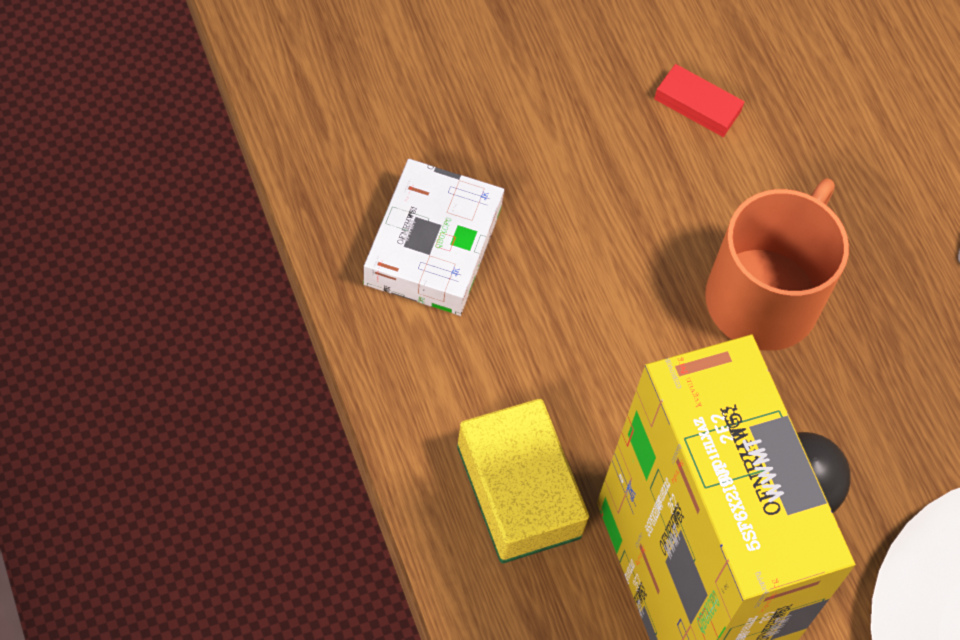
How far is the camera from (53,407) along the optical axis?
210.5cm

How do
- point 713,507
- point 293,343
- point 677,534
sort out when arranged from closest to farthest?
point 713,507, point 677,534, point 293,343

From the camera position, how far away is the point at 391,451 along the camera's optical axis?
3.777 ft

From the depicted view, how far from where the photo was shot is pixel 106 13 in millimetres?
2367

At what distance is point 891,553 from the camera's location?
44.12 inches

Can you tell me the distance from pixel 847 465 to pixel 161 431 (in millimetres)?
1151

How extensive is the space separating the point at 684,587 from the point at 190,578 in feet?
3.670

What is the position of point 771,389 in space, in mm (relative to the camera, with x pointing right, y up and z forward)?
(156, -37, 962)

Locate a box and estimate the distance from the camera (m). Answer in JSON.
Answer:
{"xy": [719, 504], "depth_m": 0.929}

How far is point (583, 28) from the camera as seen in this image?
1.315 m

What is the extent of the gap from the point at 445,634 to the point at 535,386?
17.9cm

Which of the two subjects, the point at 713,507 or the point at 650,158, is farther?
the point at 650,158

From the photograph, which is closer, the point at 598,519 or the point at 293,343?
the point at 598,519

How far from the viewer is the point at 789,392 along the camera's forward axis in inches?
46.88

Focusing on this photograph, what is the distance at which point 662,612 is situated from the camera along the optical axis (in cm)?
106.1

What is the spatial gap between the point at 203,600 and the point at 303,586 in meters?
0.112

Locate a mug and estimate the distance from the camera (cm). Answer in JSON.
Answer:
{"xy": [781, 258], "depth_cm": 123.3}

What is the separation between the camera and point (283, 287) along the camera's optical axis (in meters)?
2.199

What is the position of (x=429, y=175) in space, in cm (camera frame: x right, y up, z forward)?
(-3.4, 9.8, 121.6)
